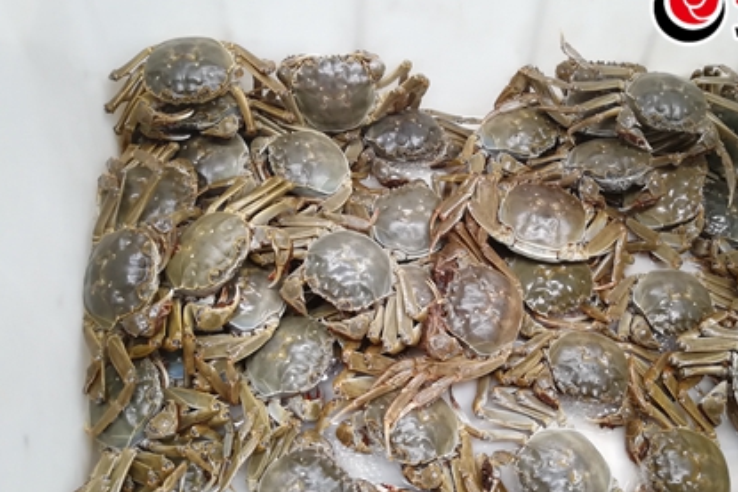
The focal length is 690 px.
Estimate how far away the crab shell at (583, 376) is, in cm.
53.2
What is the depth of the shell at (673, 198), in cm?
57.7
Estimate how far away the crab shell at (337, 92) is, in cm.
59.8
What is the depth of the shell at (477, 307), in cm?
52.0
